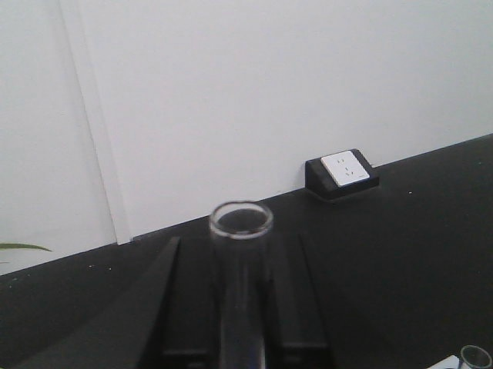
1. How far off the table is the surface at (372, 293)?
0.0 centimetres
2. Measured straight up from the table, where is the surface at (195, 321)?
33.9 centimetres
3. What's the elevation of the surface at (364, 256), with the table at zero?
0.0 centimetres
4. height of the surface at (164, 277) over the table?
34.1 centimetres
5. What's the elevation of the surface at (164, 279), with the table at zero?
34.1 centimetres
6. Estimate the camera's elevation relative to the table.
40.1 centimetres
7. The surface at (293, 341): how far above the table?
34.0 centimetres
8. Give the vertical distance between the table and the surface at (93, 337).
34.6 centimetres
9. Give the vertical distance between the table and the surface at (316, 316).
33.9 centimetres
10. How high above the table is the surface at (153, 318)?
34.5 centimetres
